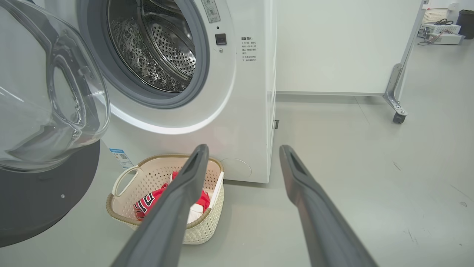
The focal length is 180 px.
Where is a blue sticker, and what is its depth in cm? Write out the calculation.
Location: (120, 158)
Edge pixels: (115, 148), (129, 167)
Size in the image = sqrt((129 - 115)^2 + (167 - 148)^2) = 24 px
Physical size ≈ 8.2 cm
Distance = focal length * physical size / size in the image = 180 * 8.2 / 24 = 61.5 cm
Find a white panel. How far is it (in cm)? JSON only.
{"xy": [333, 45], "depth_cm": 76.4}
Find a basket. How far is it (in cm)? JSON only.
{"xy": [163, 158], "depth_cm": 53.7}
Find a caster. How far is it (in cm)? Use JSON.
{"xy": [398, 117], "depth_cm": 73.9}
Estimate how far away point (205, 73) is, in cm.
38.3
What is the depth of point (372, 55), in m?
0.75
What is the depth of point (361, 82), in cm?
83.3
